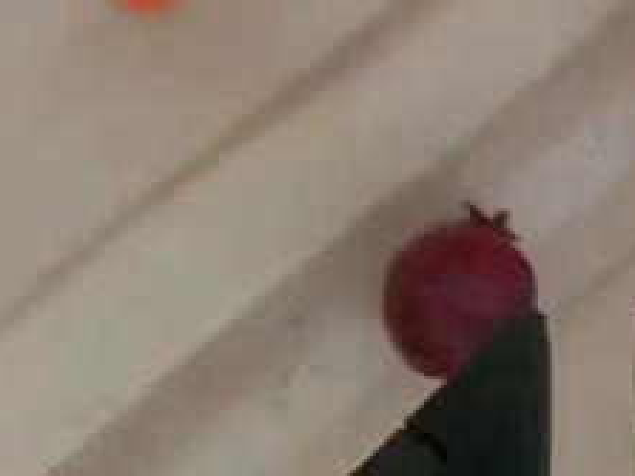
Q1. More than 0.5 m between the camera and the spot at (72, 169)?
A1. nope

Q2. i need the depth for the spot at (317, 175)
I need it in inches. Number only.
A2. 11.6

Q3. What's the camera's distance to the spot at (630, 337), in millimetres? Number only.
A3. 320

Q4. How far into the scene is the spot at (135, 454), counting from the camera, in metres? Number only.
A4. 0.303

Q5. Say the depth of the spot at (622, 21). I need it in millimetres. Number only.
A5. 297

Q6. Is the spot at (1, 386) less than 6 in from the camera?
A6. nope

